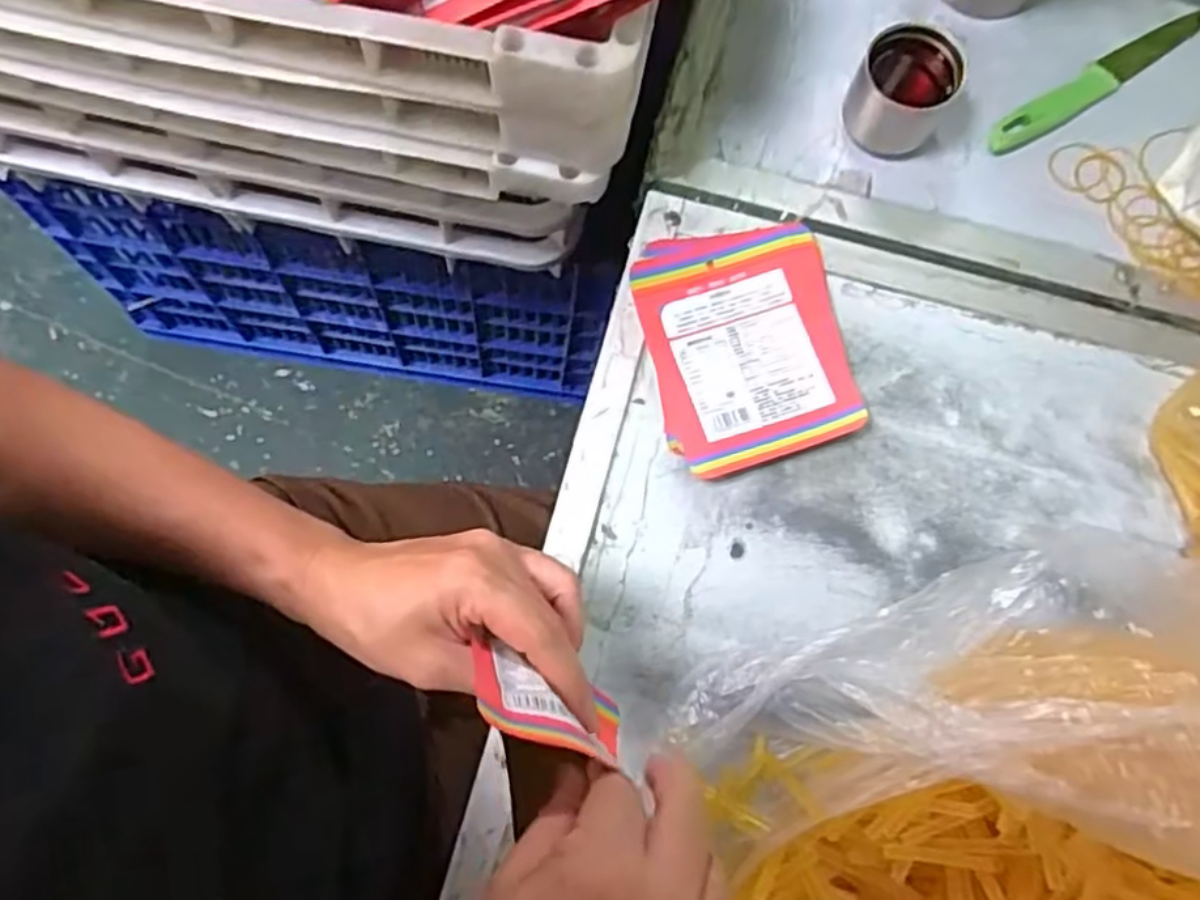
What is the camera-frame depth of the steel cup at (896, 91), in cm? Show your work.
Opposite edges: (937, 29), (864, 153)
Physical size parallel to the image plane ≈ 9.2 cm
Size in pixels = √((937 − 864)² + (153 − 29)²) = 144 px
Focal length ≈ 810 px
Distance from the camera = focal length × physical size / size in pixels = 810 × 9.2 / 144 = 51.7 cm
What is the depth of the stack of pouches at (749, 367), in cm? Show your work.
Opposite edges: (712, 235), (777, 460)
Physical size parallel to the image plane ≈ 14.7 cm
Size in pixels = √((777 − 712)² + (460 − 235)²) = 234 px
Distance from the camera = focal length × physical size / size in pixels = 810 × 14.7 / 234 = 50.9 cm
